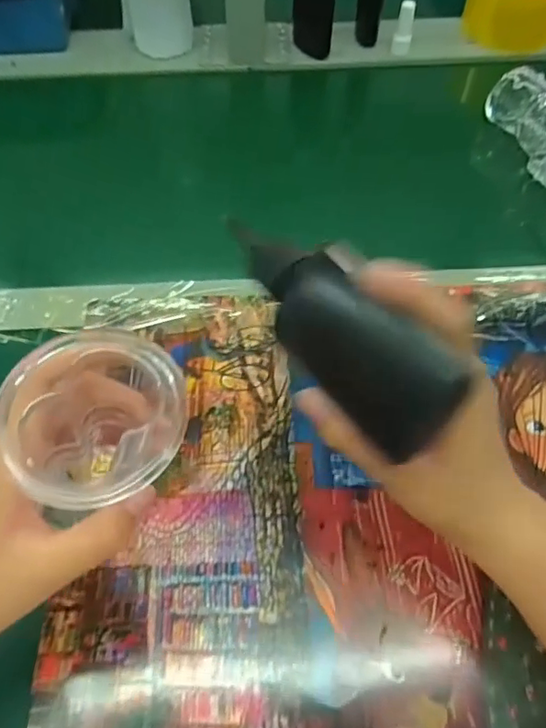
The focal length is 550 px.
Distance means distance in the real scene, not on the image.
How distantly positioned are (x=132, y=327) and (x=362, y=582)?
0.815 feet

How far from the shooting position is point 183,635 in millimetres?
318

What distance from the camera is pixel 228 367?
414mm

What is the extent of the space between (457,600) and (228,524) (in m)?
0.146

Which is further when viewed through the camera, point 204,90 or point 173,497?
point 204,90

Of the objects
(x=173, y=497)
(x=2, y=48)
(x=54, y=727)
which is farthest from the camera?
(x=2, y=48)

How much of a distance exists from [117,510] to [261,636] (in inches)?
5.90

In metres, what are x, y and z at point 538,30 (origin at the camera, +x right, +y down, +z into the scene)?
(0.297, -0.373, 0.641)

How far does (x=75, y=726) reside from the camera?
0.960ft

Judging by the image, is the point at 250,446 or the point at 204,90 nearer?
the point at 250,446

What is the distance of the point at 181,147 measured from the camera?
78.8cm

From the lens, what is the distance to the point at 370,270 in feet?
0.703

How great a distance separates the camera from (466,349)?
8.34 inches

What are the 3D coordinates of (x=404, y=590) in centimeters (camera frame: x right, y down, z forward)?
(8.0, 13.7, 33.5)

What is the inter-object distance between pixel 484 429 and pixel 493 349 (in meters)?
0.177

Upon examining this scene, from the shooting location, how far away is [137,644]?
1.035ft

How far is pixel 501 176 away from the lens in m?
0.634

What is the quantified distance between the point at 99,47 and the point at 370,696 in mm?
685

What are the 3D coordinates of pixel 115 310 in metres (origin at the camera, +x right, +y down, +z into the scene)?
(-0.126, -0.043, 0.441)

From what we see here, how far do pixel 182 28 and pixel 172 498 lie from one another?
1.707ft

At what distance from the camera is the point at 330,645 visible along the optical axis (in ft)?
1.039

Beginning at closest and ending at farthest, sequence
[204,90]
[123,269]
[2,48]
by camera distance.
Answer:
1. [2,48]
2. [204,90]
3. [123,269]
